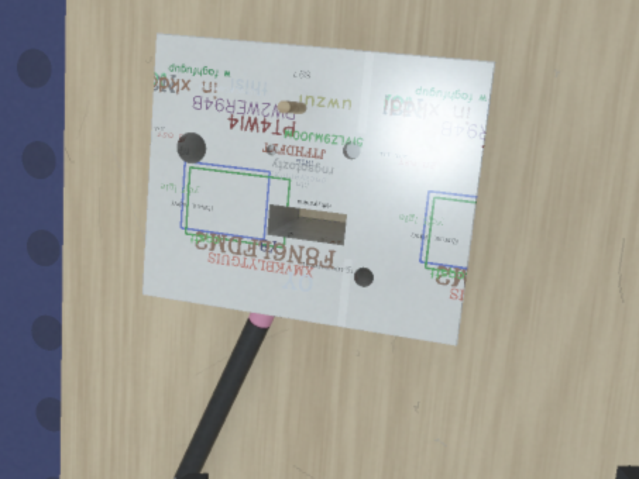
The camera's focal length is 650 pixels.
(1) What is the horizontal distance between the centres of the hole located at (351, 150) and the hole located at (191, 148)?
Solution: About 2 inches.
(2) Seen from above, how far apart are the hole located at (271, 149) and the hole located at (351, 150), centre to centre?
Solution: About 1 inch.
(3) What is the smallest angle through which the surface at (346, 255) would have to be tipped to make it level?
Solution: About 0°.
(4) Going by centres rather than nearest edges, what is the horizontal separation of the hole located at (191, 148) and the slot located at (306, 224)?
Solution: About 2 inches.
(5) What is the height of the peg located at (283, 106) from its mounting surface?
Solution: About 1 inch.
